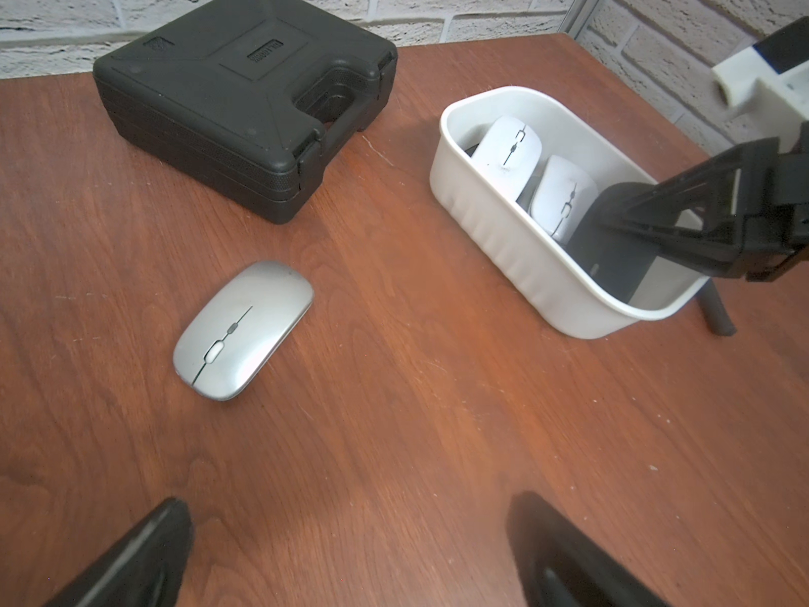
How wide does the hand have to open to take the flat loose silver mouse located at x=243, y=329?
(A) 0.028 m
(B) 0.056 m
(B) 0.056 m

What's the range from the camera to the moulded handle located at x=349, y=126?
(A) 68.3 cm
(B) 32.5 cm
(B) 32.5 cm

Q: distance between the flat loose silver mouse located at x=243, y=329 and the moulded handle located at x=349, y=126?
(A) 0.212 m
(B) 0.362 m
(A) 0.212 m

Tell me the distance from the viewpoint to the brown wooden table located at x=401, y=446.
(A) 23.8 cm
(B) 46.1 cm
(A) 23.8 cm

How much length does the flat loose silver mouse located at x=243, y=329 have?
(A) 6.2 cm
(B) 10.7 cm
(B) 10.7 cm

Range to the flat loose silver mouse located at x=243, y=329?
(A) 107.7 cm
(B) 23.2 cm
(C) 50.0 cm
(B) 23.2 cm

